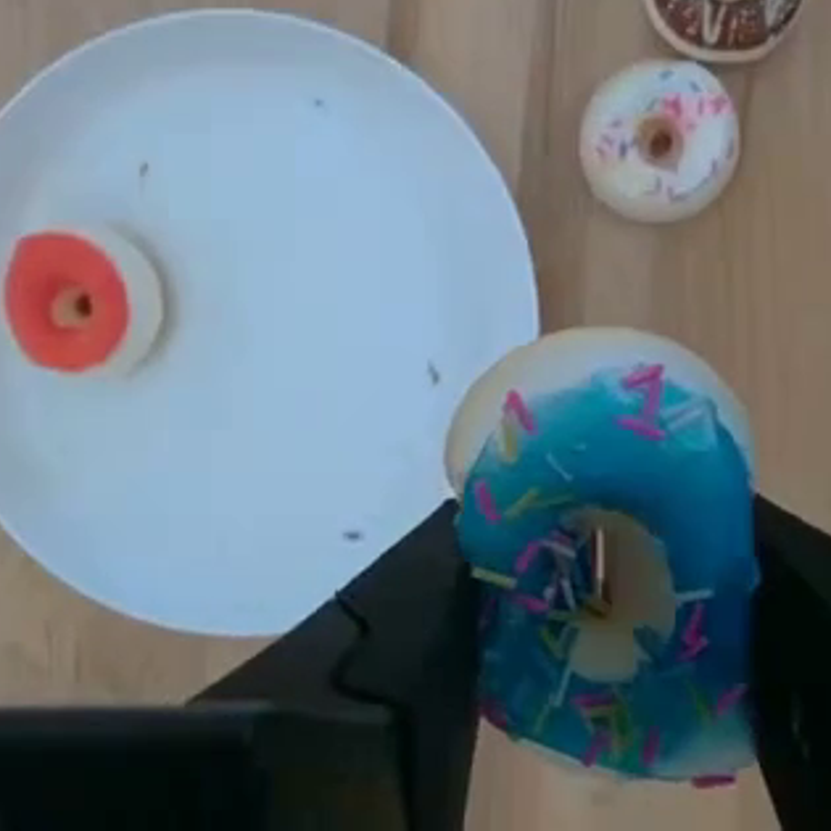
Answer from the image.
**Question:** Give me the range from the camera to the small red-iced donut near <80, 280>. Use m. Leave out the unit.
**Answer:** 0.268

**Question:** Say how far the white sprinkled donut near <660, 130> is from the tiny blue donut near <597, 433>. Use m. Leave out the unit.
**Answer:** 0.196

**Question:** Would the small red-iced donut near <80, 280> go between two walls 0.08 meters apart? Write 1 for yes and 0 for no.
**Answer:** 1

**Question:** Compare the depth of the tiny blue donut near <597, 433> and the white sprinkled donut near <660, 130>. Which is farther?
**Answer:** white sprinkled donut

